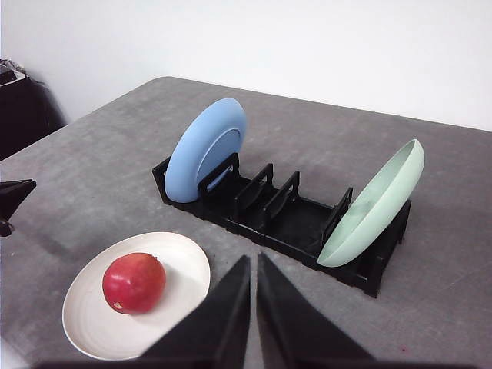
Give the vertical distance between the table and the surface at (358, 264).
Relative to the table, the height of the surface at (358, 264) is 30 millimeters.

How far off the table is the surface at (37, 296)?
Measured up from the table, the surface at (37, 296) is at 0 millimeters.

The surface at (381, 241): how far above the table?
The surface at (381, 241) is 74 millimeters above the table.

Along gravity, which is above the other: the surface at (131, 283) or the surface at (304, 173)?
The one that's higher is the surface at (131, 283).

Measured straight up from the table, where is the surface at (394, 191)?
Measured up from the table, the surface at (394, 191) is at 172 millimeters.

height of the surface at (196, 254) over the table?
Measured up from the table, the surface at (196, 254) is at 17 millimeters.

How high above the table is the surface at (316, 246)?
Measured up from the table, the surface at (316, 246) is at 20 millimeters.

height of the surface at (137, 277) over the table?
Relative to the table, the height of the surface at (137, 277) is 73 millimeters.

